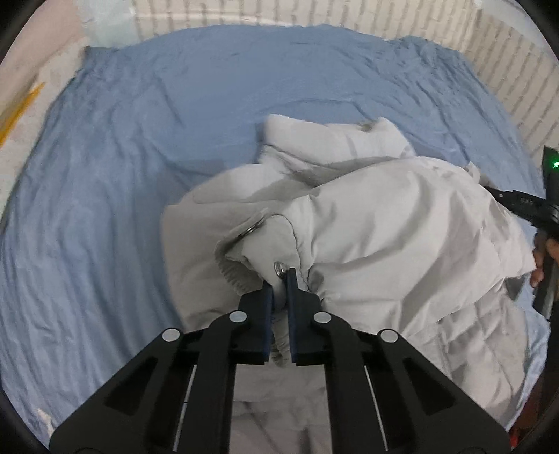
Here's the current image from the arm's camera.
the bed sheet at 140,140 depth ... 31 centimetres
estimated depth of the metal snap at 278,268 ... 12 centimetres
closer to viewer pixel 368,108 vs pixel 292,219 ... pixel 292,219
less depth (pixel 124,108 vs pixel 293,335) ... pixel 293,335
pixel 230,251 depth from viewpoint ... 14 centimetres
